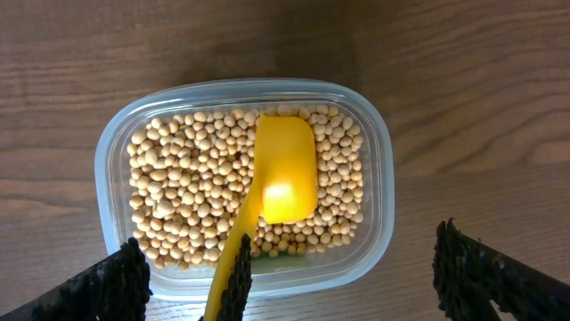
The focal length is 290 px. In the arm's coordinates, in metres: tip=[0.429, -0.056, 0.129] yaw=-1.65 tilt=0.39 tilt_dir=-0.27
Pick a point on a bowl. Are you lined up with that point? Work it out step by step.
Bowl: at (288, 275)
Going straight down, the gripper lands at: (274, 218)
Offset right in the image ~ 0.009 m
Offset up in the image ~ -0.035 m
Image right, in the arm's axes = (cos(yaw), sin(yaw)) = (cos(-1.65), sin(-1.65)) = (-0.079, -0.997)
Image up, in the arm's axes = (-sin(yaw), cos(yaw)) = (0.997, -0.079)
Move = offset right * image right + offset up * image up = 0.009 * (-0.079, -0.997) + (-0.035) * (0.997, -0.079) = (-0.036, -0.006) m
Target = tip + move = (0.429, -0.056) + (-0.036, -0.006) = (0.393, -0.062) m
Distance to move = sqrt((-0.036)**2 + (-0.006)**2) = 0.036 m
Lined up (within 0.02 m)? 0.036 >= 0.02, so no
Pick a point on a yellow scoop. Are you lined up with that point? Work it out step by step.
Yellow scoop: at (281, 194)
Going straight down, the gripper lands at: (274, 218)
Offset right in the image ~ 0.004 m
Offset up in the image ~ 0.013 m
Image right, in the arm's axes = (cos(yaw), sin(yaw)) = (cos(-1.65), sin(-1.65)) = (-0.079, -0.997)
Image up, in the arm's axes = (-sin(yaw), cos(yaw)) = (0.997, -0.079)
Move = offset right * image right + offset up * image up = 0.004 * (-0.079, -0.997) + 0.013 * (0.997, -0.079) = (0.013, -0.005) m
Target = tip + move = (0.429, -0.056) + (0.013, -0.005) = (0.442, -0.061) m
Distance to move = sqrt(0.013**2 + (-0.005)**2) = 0.014 m
Lined up (within 0.02 m)? 0.014 < 0.02, so yes
